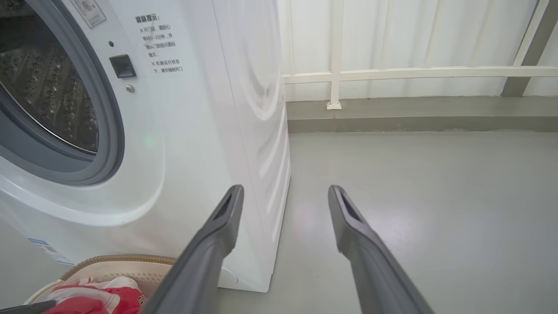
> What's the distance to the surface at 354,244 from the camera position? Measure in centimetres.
7.8 cm.
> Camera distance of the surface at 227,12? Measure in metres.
0.231 m.
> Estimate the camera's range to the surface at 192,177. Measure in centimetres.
27.1 cm.
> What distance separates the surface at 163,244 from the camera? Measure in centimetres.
38.4 cm.
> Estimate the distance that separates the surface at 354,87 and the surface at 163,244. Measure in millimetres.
1160 mm.
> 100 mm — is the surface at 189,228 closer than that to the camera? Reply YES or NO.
NO.
